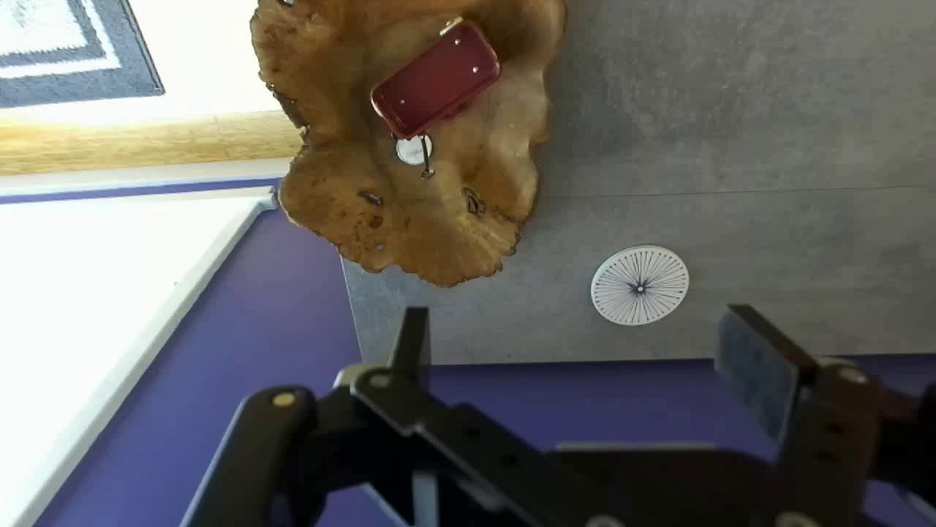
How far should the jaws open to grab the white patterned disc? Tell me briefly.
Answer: It measures about 10.5 cm.
